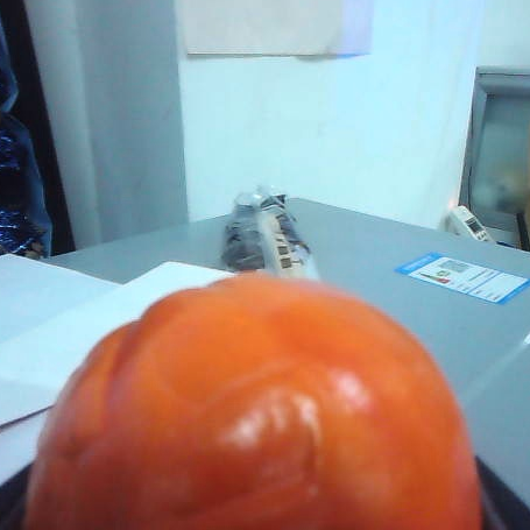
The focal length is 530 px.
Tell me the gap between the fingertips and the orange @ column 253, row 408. 3.6 centimetres, roughly.
